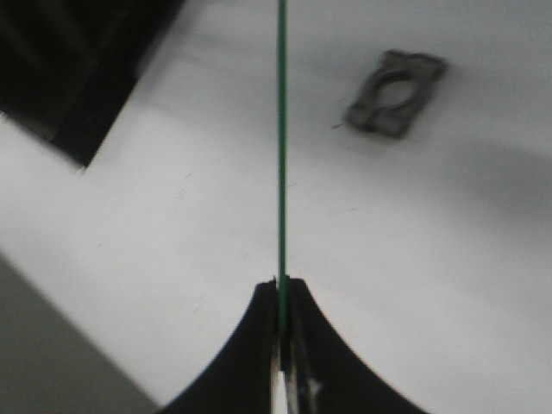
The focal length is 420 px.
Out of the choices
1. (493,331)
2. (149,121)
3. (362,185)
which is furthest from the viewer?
(149,121)

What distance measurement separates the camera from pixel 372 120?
25.3cm

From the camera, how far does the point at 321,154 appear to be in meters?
0.270

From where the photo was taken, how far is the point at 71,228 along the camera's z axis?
0.357m

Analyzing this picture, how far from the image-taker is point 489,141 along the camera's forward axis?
0.747 ft

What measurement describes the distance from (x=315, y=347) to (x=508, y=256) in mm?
167

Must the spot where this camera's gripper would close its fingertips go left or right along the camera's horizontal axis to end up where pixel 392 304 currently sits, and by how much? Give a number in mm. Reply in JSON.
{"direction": "right", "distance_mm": 60}

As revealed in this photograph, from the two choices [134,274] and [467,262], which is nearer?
[467,262]

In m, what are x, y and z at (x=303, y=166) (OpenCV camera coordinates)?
(0.015, -0.021, 0.274)

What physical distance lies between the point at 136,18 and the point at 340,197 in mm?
254

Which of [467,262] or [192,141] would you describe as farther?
[192,141]

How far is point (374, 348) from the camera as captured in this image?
224 millimetres

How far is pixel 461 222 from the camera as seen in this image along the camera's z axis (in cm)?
22.3

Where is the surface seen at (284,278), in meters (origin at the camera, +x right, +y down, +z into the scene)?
(0.001, 0.021, 0.113)

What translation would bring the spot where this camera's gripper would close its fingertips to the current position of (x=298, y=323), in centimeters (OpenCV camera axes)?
(0.3, -0.6, -2.8)

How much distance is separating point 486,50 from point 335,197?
0.118 m

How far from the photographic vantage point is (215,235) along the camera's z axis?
290mm

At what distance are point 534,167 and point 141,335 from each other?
0.858 feet

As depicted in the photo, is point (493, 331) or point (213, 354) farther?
point (213, 354)

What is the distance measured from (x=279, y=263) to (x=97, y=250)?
178 mm

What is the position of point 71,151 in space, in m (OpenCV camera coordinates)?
(-0.180, -0.040, 0.367)

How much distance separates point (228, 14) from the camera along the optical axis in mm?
341

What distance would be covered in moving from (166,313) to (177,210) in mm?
73

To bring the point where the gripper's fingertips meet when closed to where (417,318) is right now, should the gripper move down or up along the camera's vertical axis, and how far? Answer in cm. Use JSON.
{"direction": "down", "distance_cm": 3.1}

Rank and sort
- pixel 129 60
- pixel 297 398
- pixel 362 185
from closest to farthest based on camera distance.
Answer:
pixel 297 398 < pixel 362 185 < pixel 129 60

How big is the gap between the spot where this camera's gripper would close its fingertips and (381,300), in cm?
12.8

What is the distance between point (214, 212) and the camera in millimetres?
296
